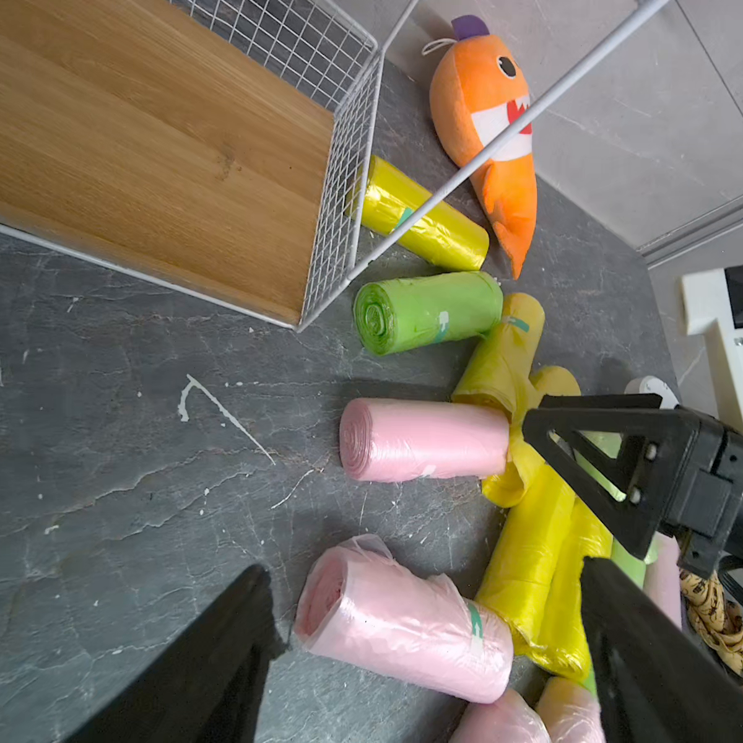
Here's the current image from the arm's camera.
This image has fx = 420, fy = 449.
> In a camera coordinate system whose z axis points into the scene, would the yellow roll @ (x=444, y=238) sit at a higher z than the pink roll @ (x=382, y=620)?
yes
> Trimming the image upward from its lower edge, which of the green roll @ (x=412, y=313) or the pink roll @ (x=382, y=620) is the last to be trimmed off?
the green roll
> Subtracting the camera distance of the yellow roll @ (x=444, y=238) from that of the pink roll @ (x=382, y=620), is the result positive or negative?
negative
